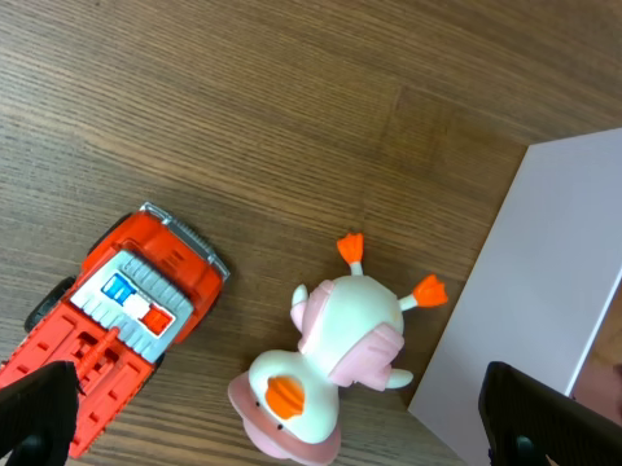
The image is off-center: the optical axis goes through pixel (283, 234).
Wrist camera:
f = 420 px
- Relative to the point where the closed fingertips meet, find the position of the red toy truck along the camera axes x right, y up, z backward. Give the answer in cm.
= (-6.1, 0.4, -6.4)
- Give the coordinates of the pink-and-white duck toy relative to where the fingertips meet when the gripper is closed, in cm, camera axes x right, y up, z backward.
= (3.4, -1.0, -11.2)
